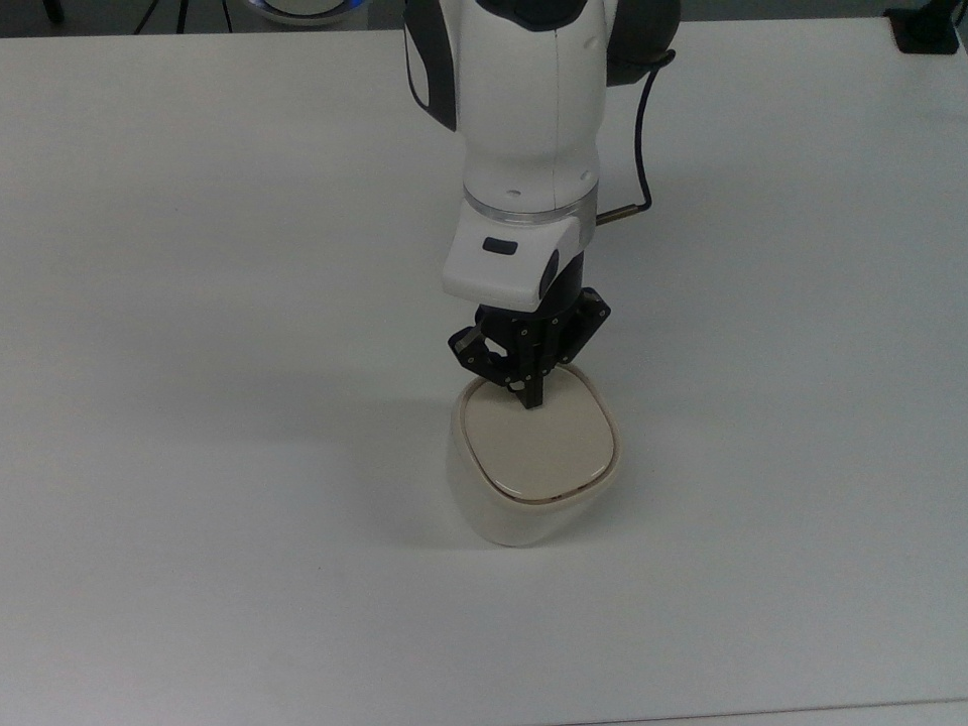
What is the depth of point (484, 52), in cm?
49.4
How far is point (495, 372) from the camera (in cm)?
69.7
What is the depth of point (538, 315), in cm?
63.1
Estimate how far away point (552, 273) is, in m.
0.57
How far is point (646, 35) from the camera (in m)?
0.58
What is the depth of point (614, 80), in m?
0.62
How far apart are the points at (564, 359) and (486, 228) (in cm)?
18.2
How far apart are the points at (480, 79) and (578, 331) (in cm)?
25.6
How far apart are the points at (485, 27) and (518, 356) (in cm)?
27.0
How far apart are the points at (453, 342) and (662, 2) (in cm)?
27.2
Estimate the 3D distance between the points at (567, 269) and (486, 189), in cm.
9.0
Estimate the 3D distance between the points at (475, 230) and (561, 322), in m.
0.14
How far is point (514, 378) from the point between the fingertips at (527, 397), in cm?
4.3
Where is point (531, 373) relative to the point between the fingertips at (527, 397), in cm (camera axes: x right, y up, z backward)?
-0.4, 2.1, 4.2
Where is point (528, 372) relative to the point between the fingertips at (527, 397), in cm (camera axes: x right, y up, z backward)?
-0.6, 2.2, 4.4
